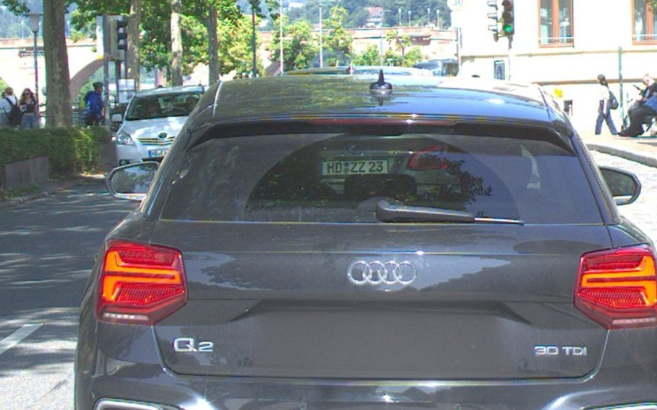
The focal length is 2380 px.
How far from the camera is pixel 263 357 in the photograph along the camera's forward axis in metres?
6.33

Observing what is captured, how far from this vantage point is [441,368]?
6503 millimetres

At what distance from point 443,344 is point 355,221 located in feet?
1.58

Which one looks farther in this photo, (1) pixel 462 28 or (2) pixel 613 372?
(1) pixel 462 28

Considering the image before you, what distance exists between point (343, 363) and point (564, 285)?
626 mm

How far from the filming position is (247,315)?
637cm

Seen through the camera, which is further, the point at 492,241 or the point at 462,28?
the point at 462,28

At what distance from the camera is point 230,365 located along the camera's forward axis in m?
6.31

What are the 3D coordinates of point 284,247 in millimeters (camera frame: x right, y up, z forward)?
(-119, -114, 6447)

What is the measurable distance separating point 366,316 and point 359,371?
146mm

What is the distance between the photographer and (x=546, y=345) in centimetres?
649

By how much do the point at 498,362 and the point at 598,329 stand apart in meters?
0.32

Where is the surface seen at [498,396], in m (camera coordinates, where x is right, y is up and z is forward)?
(0.45, -0.50, 6.29)

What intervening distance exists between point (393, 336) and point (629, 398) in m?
0.68

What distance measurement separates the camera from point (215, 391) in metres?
6.45

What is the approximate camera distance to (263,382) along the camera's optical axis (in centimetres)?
635

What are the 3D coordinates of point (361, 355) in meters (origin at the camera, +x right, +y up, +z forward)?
(0.09, -0.40, 6.39)

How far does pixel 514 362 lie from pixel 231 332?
0.76m

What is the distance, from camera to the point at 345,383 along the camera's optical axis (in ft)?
20.5

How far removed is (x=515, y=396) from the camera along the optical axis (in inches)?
248
